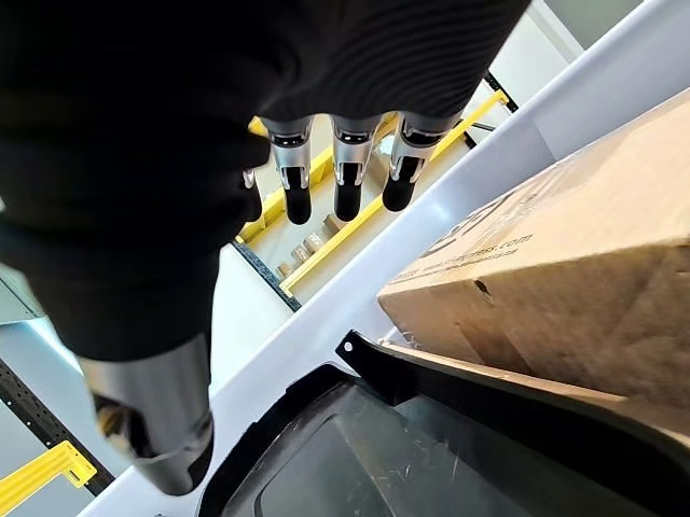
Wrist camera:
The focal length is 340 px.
Q: depth from camera for point 496,206
Roughly is fine. Tell me briefly.
A: Close to 9in.
Q: If you measured from the camera, would point 361,423 or point 562,203 be closer? Answer in a sentence.
A: Point 562,203 is closer.
Q: Give me the direct distance from point 477,44 to point 361,423. Roughly is fine. Answer in a sentence.
A: I'd say 6in.
Q: How far does point 403,458 lie from the point of view of this shot? Roughly is fine. Answer in a sentence.
A: The depth is 5in.
